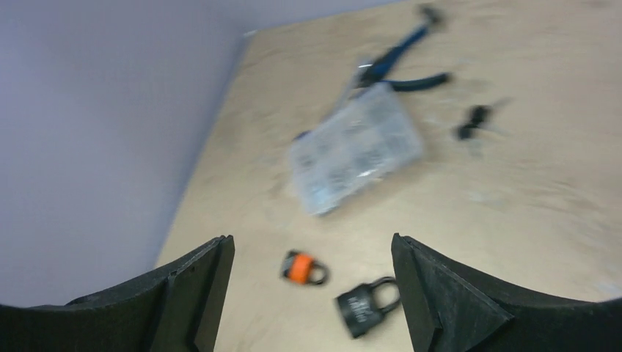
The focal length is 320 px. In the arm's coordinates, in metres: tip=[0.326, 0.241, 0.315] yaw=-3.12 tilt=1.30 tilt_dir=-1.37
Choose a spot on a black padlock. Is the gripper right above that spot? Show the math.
Black padlock: at (361, 312)
Where the gripper would land: (453, 290)
Error right in the image ≈ -0.109 m
Error up in the image ≈ -0.021 m
Image right, in the arm's axes = (cos(yaw), sin(yaw)) = (cos(-3.12), sin(-3.12)) = (-1.000, -0.022)
Image up, in the arm's axes = (-sin(yaw), cos(yaw)) = (0.022, -1.000)
Move = error right × image right + error up × image up = -0.109 × (-1.000, -0.022) + (-0.021) × (0.022, -1.000) = (0.109, 0.023) m
Target = tip + move = (0.326, 0.241) + (0.109, 0.023) = (0.435, 0.264) m
Distance to move = √(0.109² + 0.023²) = 0.111 m
Lined up (within 0.02 m)? 0.111 ≥ 0.02, so no
